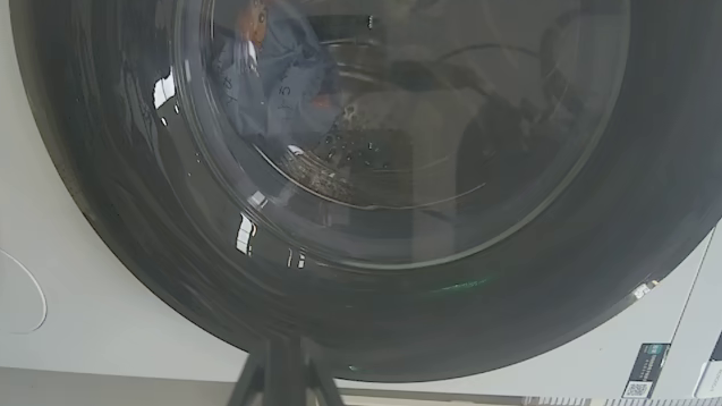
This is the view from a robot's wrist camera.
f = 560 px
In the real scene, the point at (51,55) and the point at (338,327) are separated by 0.275 m, point to point.
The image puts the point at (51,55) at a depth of 0.338 m.
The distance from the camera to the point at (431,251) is 0.428 m.
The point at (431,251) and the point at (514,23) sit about 0.169 m from each other.
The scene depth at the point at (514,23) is 0.399 m.
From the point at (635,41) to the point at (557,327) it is 0.198 m.
